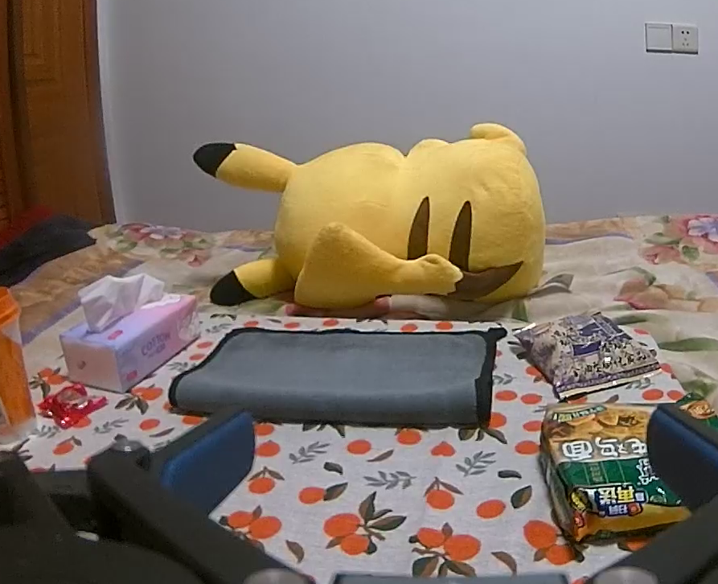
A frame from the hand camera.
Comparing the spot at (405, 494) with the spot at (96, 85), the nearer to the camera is the spot at (405, 494).
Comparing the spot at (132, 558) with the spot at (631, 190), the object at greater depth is the spot at (631, 190).
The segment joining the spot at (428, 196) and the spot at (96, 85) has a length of 68.6 inches.
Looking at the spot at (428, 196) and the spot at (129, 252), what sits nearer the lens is the spot at (428, 196).
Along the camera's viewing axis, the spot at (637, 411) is 16.3 inches out.
